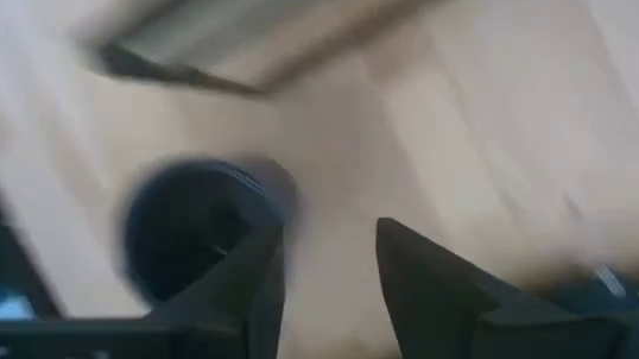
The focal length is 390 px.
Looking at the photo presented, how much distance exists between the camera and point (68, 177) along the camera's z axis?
0.315 meters

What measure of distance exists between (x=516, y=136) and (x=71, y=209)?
1.160 ft

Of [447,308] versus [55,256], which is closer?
[447,308]

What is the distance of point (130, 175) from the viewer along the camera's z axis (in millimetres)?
307

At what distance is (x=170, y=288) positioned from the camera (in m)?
0.238

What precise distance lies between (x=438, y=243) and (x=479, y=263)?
32 mm

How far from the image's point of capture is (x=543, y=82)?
0.259 m

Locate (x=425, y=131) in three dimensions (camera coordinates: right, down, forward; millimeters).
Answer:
(74, -34, 274)

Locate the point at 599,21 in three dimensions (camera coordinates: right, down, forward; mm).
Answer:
(177, -100, 249)

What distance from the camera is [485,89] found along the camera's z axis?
264 mm

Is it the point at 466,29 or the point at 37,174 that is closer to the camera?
the point at 466,29

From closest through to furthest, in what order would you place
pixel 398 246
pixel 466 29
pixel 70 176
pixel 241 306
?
pixel 241 306, pixel 398 246, pixel 466 29, pixel 70 176

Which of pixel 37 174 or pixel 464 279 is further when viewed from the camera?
pixel 37 174

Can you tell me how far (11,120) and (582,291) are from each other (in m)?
0.459

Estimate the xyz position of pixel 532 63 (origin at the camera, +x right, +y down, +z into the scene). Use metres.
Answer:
(0.140, -0.076, 0.258)

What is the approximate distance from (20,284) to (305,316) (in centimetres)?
26.2

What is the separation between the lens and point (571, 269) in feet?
0.910

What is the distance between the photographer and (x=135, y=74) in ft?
0.413

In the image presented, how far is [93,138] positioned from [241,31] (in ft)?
0.496

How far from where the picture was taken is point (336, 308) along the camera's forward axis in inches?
12.00

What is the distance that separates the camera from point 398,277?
9.1 cm

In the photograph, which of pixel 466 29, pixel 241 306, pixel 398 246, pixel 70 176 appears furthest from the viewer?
pixel 70 176

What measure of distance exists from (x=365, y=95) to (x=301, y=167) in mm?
70
